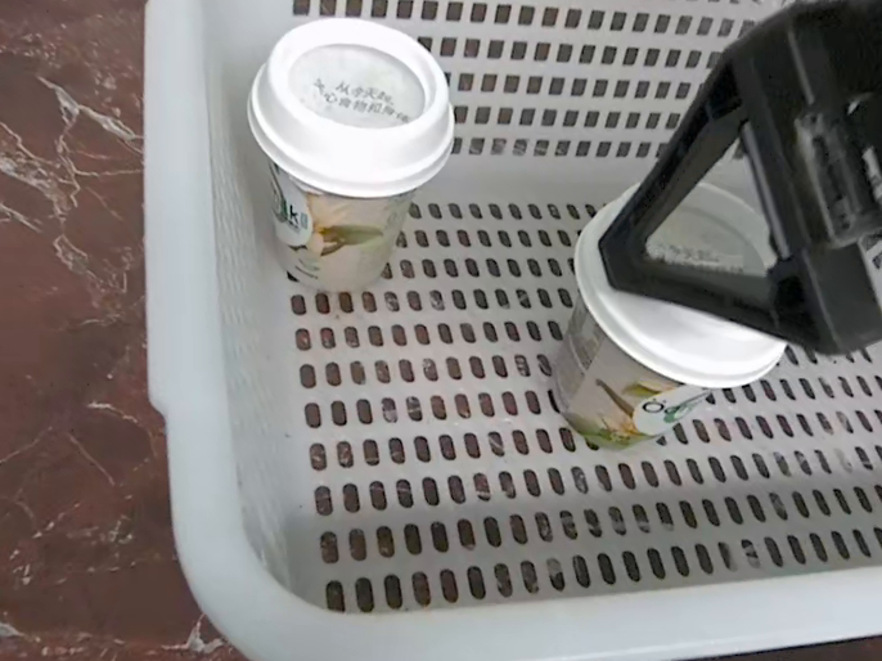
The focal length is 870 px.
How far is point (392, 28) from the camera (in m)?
0.345
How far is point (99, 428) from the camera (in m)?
0.302
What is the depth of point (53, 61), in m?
0.407
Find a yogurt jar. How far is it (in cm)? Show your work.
Location: (351, 93)
Edges: (268, 170), (451, 129)
Apparent size = sqrt((451 - 268)^2 + (170 - 129)^2) = 188 px
Real size: about 6.3 cm
Depth = focal length * real size / apparent size = 870 * 6.3 / 188 = 29.2 cm
